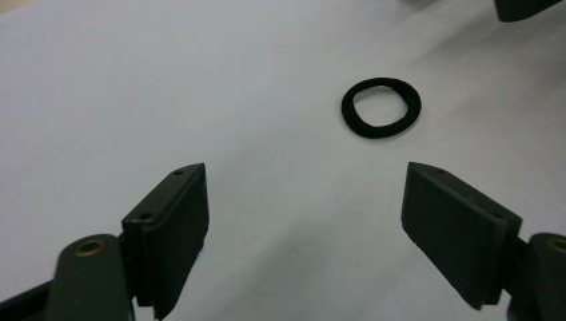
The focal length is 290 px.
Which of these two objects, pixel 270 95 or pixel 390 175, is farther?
pixel 270 95

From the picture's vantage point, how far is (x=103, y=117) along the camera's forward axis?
20.3cm

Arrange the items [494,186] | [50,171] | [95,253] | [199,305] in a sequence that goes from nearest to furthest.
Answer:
[95,253] < [199,305] < [494,186] < [50,171]

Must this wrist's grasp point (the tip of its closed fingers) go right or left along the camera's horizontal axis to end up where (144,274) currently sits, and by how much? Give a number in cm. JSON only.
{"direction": "left", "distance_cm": 4.2}

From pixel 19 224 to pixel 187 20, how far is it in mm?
199

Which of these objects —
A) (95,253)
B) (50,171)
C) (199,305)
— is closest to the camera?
(95,253)

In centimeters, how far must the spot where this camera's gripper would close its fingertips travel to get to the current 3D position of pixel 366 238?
5.5

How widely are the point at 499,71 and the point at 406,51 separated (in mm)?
63

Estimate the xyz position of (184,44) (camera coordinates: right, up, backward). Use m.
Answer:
(-0.082, 0.097, -0.241)

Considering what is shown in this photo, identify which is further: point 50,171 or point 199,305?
point 50,171

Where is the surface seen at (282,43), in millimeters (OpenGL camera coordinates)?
(-1, 93, -230)

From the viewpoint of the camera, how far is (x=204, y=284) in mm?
139

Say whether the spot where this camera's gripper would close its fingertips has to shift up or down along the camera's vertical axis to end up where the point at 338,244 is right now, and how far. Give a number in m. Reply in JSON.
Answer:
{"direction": "down", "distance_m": 0.034}

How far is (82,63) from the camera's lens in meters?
0.237

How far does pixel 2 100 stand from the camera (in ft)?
0.715

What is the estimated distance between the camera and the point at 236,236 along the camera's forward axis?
0.151 meters

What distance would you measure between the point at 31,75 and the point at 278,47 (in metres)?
0.201

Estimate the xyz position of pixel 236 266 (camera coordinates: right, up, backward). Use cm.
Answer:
(-2.3, -5.2, -14.2)

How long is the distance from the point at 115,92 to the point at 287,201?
157 mm

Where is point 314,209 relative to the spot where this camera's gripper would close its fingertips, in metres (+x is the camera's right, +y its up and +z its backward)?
(0.007, -0.019, -0.042)

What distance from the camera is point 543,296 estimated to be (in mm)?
53

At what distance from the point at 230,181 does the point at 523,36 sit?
0.239 metres

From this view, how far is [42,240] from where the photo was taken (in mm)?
156

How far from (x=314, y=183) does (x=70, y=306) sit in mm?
128

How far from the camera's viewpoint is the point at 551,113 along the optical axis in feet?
0.581

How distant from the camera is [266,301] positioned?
133 mm

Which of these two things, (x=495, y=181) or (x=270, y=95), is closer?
(x=495, y=181)
